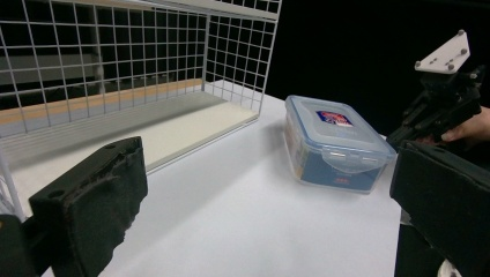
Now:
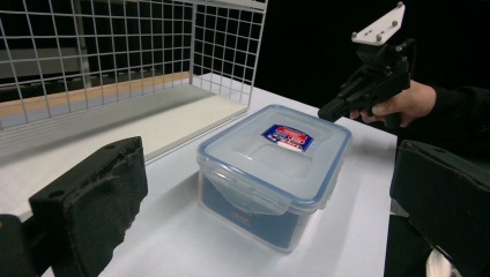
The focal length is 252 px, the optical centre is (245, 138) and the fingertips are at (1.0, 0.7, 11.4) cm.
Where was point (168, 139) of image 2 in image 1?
[177, 145]
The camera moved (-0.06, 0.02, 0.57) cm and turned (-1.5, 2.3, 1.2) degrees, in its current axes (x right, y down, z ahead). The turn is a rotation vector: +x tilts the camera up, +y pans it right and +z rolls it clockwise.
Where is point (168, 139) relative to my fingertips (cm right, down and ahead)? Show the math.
In image 1: (177, 145)
Lens distortion: small
With the camera's turn undone = (177, 145) rotated by (1.5, -2.3, -1.2) degrees = (166, 140)
Disparity in x = 166 - 168 = -2 px, too small to triangulate
Depth ≈ 35.2 cm
Right of the camera = (x - centre x) × depth / focal length = (168 - 245) × 35.2 / 252 = -10.8 cm
Down from the camera = (y - centre y) × depth / focal length = (139 - 138) × 35.2 / 252 = 0.1 cm
Offset = (right, down, depth) - fingertips = (-10.8, 0.1, 35.2) - (1.0, 0.7, 11.4) = (-11.8, -0.6, 23.8) cm
Between the fingers? no
